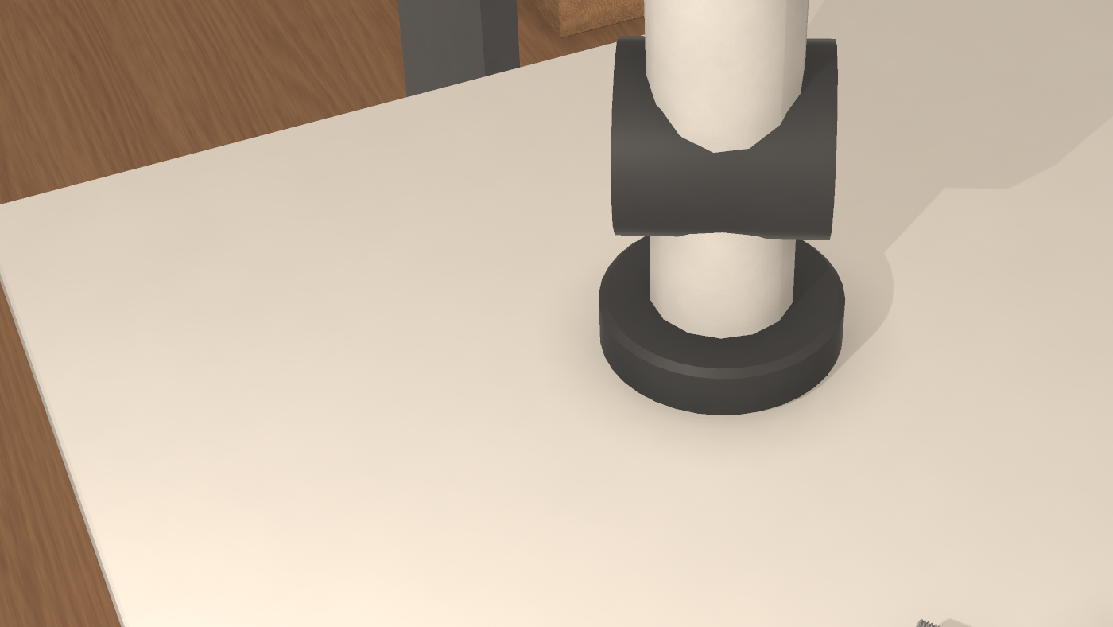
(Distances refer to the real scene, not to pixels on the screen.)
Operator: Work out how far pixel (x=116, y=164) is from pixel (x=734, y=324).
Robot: about 1.69 m
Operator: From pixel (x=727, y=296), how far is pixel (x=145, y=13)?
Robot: about 1.98 m
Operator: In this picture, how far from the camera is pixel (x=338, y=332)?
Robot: about 1.29 m
